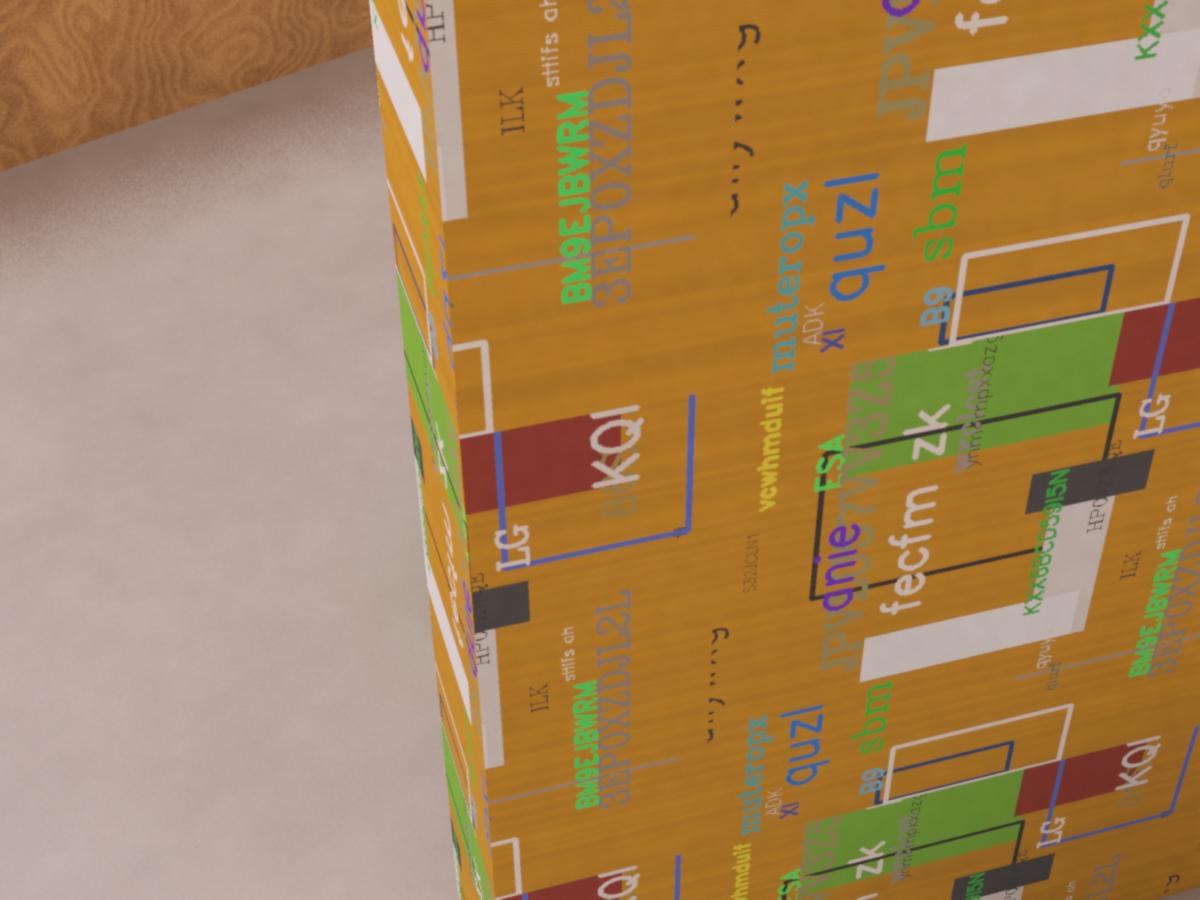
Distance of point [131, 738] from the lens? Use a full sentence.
The estimated depth of point [131, 738] from the camera is 52.9cm.

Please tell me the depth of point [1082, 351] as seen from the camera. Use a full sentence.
The range from the camera to point [1082, 351] is 34.3cm.

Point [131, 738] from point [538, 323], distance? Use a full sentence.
The segment joining point [131, 738] and point [538, 323] has a length of 28.3cm.

